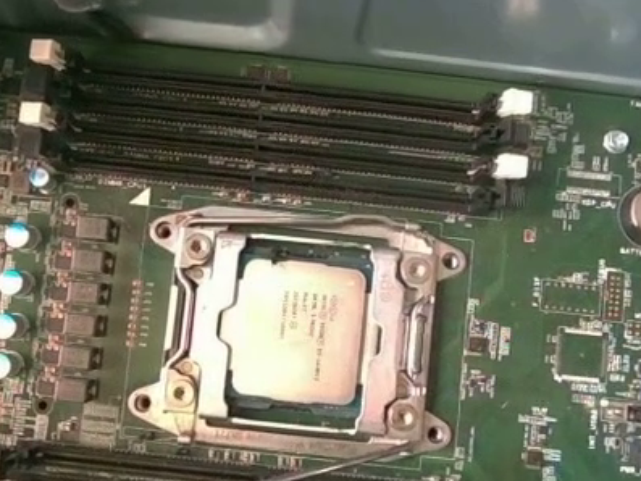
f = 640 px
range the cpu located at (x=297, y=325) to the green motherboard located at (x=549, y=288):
0.09 meters
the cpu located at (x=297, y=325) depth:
0.20 meters
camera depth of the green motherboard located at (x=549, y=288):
0.22 meters
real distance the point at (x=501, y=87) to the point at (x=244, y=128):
0.09 meters
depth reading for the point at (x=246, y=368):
0.20 meters
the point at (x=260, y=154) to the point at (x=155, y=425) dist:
0.10 meters
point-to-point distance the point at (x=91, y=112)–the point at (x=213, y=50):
0.05 meters
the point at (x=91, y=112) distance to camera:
0.21 meters
